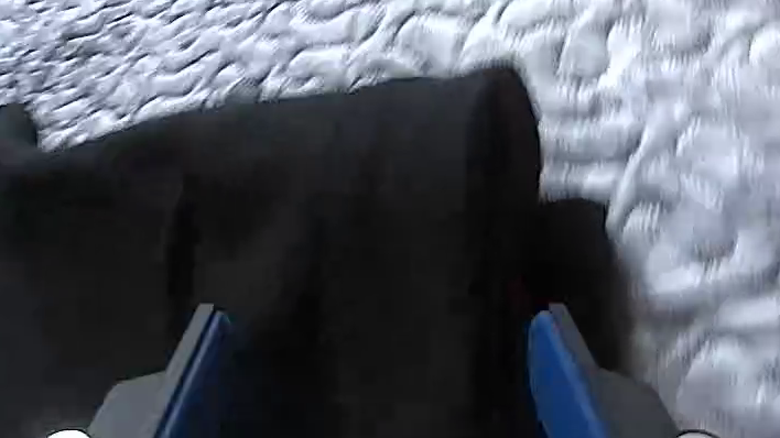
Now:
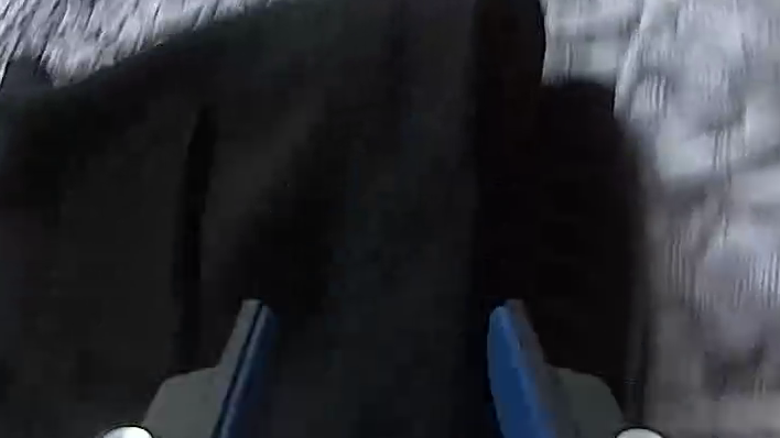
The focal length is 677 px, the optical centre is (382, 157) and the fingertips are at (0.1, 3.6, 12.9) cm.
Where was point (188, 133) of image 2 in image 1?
[174, 204]
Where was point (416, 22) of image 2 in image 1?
[414, 124]
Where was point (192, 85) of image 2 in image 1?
[181, 160]
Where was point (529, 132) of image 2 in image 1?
[523, 246]
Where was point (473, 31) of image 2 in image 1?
[470, 137]
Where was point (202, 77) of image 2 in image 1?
[192, 153]
